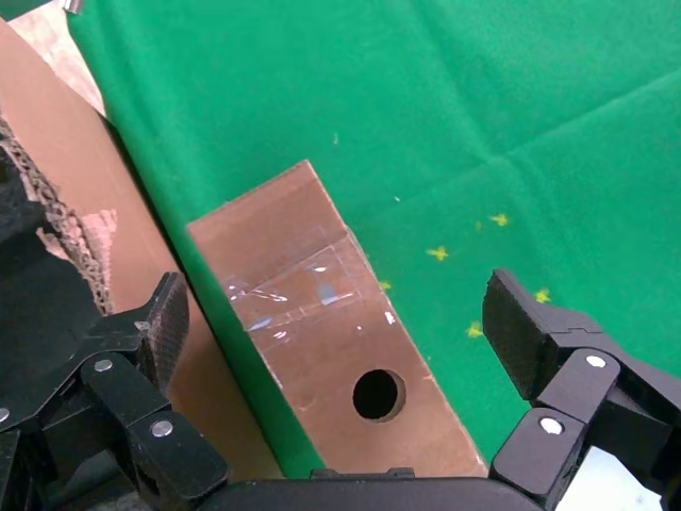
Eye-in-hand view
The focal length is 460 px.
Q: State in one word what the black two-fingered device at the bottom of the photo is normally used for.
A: Grasping
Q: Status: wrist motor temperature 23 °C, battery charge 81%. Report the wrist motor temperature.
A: The wrist motor temperature is 23 °C.
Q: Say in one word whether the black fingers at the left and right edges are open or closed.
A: Open
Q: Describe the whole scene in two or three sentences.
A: A brown cardboard piece with a round hole and strips of clear tape lies on a green surface marked with a few small yellow spots. More cardboard, with a torn edge and a dark area beside it, is on the left. The black fingers of a gripper are spread apart at the lower left and lower right.
Q: What's the straight distance from the cardboard box at pixel (332, 331) over to the point at (92, 117)? (in cm) Roughly is fine.
A: 30
